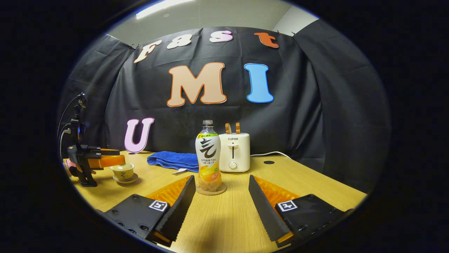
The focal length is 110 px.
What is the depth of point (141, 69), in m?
0.703
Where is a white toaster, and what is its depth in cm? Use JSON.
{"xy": [234, 153], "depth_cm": 39.7}
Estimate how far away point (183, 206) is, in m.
0.075
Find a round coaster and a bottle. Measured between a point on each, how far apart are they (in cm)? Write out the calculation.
Round coaster: pixel (222, 189), depth ≈ 27.3 cm
Bottle: pixel (208, 146), depth ≈ 25.2 cm
Offset across the image ≈ 14.7 cm
Depth offset = 27.3 − 25.2 = 2.1 cm
Distance = √(offset across the image² + depth offset²) = √(14.7² + 2.1²) = 14.8 cm
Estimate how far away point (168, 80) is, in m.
0.721
